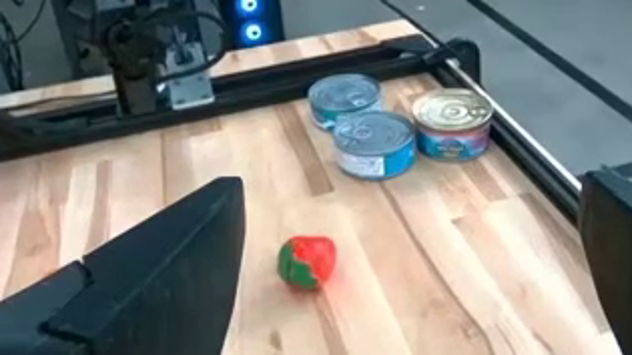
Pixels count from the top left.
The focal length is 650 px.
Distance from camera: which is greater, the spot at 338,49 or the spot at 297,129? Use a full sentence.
Seen from the camera, of the spot at 338,49 and the spot at 297,129 the further one is the spot at 338,49.
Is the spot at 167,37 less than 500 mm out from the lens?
no
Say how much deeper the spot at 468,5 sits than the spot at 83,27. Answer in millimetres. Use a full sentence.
How much farther the spot at 468,5 is than the spot at 83,27 from the camera: 2564 mm.
